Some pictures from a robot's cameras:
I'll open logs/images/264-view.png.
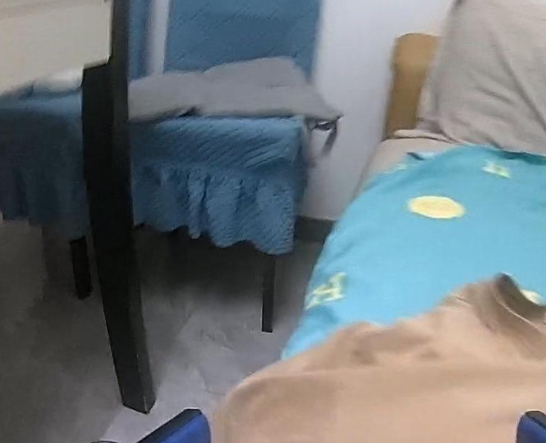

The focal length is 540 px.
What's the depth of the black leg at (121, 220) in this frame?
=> about 0.72 m
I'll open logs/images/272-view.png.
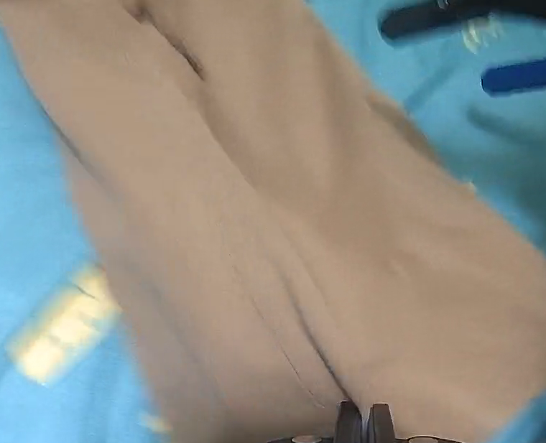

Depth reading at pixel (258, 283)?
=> about 0.27 m
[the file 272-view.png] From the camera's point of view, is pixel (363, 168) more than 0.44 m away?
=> nope
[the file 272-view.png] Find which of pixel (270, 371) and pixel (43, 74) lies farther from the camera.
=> pixel (43, 74)
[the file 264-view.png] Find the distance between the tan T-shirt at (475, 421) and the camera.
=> about 0.30 m
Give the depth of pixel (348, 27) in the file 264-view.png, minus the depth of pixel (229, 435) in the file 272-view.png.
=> 0.94 m
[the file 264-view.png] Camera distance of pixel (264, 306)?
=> about 1.07 m
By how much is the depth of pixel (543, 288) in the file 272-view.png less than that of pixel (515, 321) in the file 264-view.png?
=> 0.11 m
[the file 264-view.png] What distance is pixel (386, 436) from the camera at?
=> about 0.30 m
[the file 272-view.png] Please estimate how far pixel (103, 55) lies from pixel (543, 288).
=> about 0.32 m
